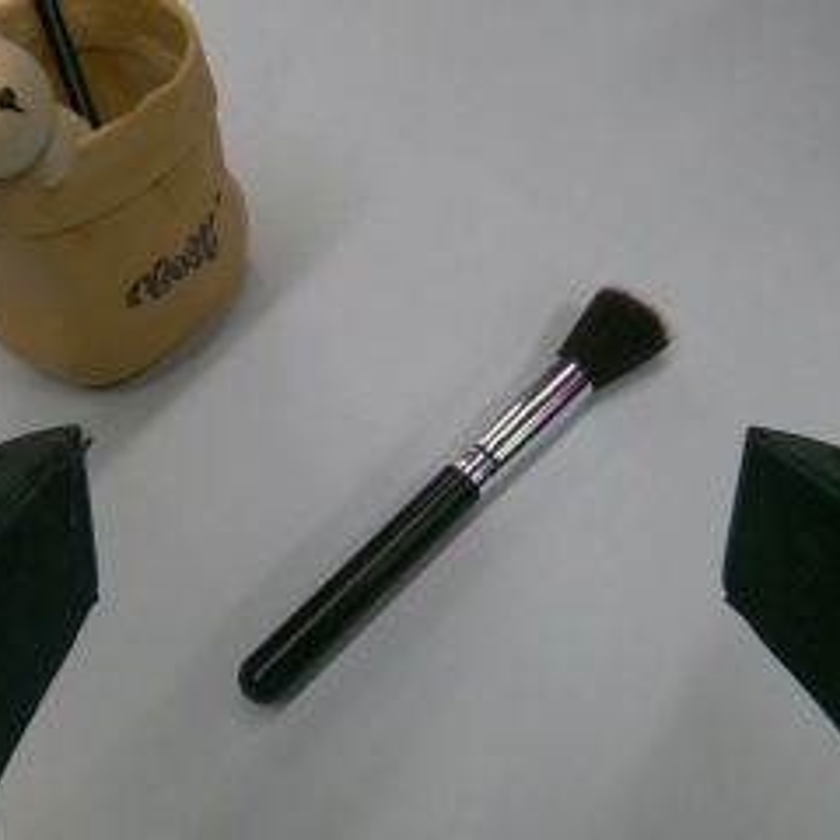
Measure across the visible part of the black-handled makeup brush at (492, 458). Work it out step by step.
Physical span ≈ 14.4 cm
Opposite edges: (252, 699), (645, 306)
Span in pixels = sqrt((645 - 252)^2 + (699 - 306)^2) = 556 px
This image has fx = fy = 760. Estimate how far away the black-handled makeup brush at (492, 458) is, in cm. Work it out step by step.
Depth = focal length * physical span / span in pixels = 760 * 14.4 / 556 = 19.7 cm
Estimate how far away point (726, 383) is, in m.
0.21
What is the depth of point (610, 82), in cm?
28.3
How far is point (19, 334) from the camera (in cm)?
20.8
